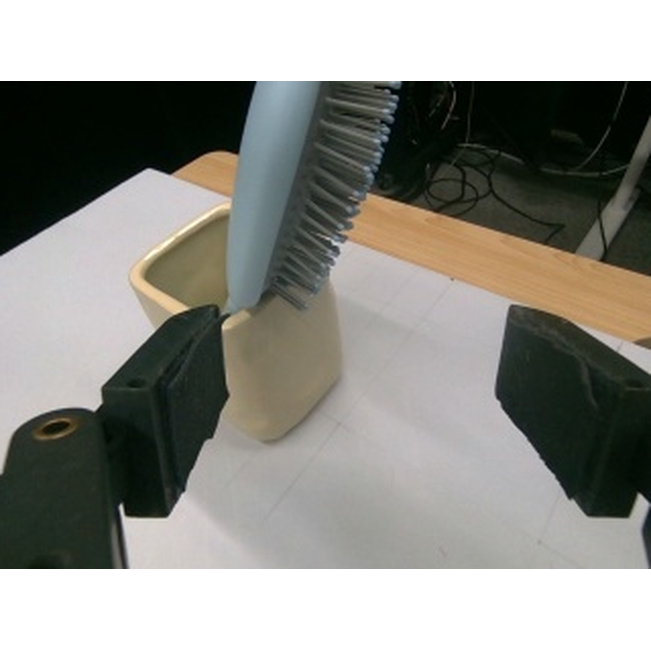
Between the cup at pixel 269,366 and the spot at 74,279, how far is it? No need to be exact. They're about 28 centimetres apart.
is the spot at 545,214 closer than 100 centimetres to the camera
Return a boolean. false
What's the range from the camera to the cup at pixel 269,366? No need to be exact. Estimated at 21 centimetres.
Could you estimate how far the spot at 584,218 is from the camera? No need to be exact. About 141 centimetres from the camera.
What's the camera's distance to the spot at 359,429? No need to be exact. The camera is 26 centimetres from the spot at 359,429.
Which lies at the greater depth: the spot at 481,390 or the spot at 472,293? the spot at 472,293
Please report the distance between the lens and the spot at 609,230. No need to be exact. I'd estimate 133 centimetres.
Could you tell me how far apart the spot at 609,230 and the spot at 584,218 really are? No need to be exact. Estimated: 10 centimetres.
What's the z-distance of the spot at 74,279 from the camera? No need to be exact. Its depth is about 40 centimetres.
